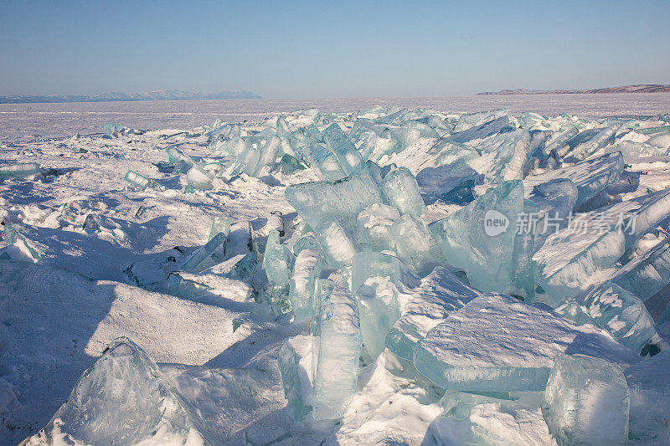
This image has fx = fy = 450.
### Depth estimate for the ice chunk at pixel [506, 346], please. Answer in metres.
2.21 meters.

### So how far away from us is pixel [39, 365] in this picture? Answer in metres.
2.80 meters.

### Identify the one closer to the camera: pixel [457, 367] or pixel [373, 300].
Pixel [457, 367].

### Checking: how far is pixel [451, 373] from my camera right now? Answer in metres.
2.06 meters.

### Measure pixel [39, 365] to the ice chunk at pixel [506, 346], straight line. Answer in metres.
2.73 meters.

